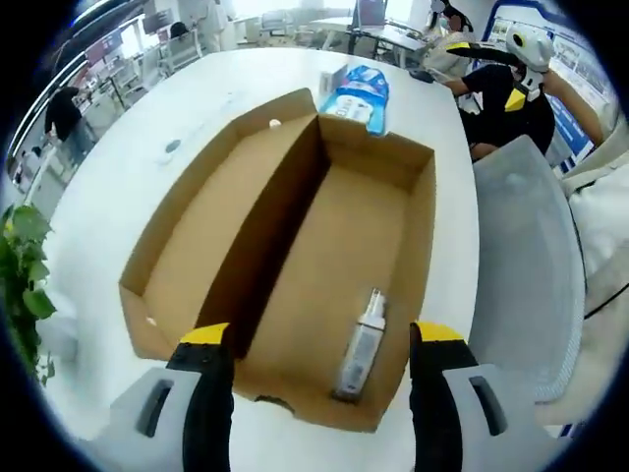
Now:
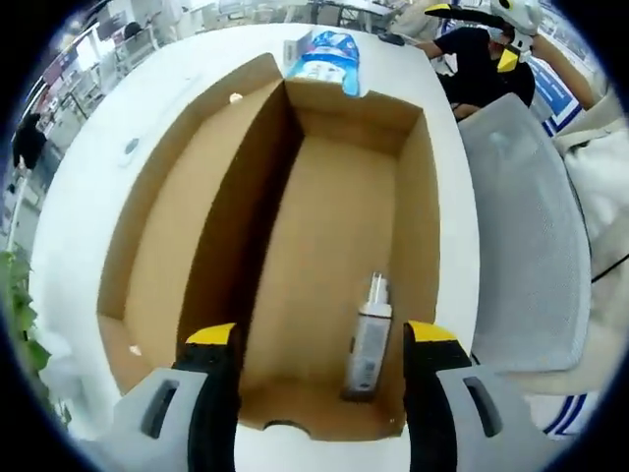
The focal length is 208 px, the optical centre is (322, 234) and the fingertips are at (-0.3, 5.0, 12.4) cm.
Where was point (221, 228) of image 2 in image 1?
[249, 240]
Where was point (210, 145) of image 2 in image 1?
[249, 161]
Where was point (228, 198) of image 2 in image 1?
[259, 214]
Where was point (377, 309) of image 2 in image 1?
[373, 321]
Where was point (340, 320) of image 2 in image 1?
[340, 326]
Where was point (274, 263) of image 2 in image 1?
[289, 272]
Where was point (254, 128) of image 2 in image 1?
[288, 155]
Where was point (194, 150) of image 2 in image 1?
[233, 163]
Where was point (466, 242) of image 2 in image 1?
[464, 274]
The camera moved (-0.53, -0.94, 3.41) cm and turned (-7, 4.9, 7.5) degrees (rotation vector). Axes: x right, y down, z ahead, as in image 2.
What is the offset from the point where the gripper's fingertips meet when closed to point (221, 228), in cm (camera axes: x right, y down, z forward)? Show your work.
In image 1: (249, 240)
Lens distortion: too large to triangulate
Depth ~ 13.6 cm
Right of the camera ~ -7.2 cm
Down from the camera ~ -0.4 cm
Offset = (right, down, depth) - fingertips = (-7.2, -0.4, 13.6) - (-0.3, 5.0, 12.4) = (-6.9, -5.4, 1.2) cm
Between the fingers? no
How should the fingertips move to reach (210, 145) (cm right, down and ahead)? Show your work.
In image 1: (249, 161)
Lens distortion: too large to triangulate
Depth ~ 16.9 cm
Right of the camera ~ -10.9 cm
Down from the camera ~ -8.7 cm
Offset = (right, down, depth) - fingertips = (-10.9, -8.7, 16.9) - (-0.3, 5.0, 12.4) = (-10.6, -13.7, 4.5) cm
Between the fingers? no
